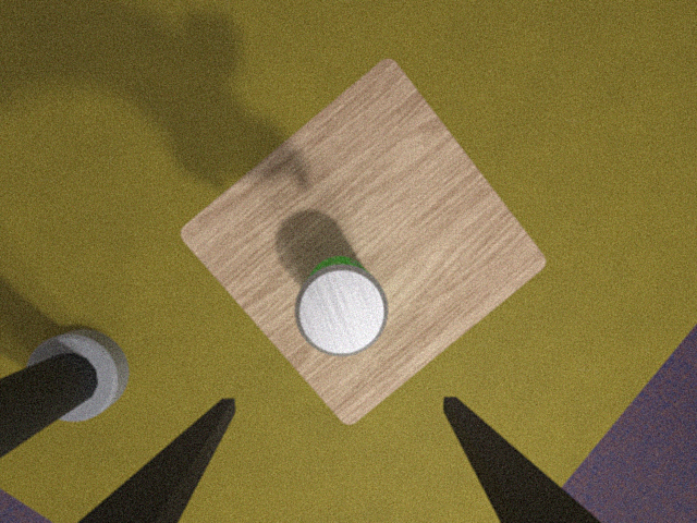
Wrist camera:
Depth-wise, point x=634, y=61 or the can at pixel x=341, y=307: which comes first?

The nearer one is the can at pixel x=341, y=307.

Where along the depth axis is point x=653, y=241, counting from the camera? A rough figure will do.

Somewhere near 35 cm.

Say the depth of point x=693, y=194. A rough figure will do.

35 cm or so.

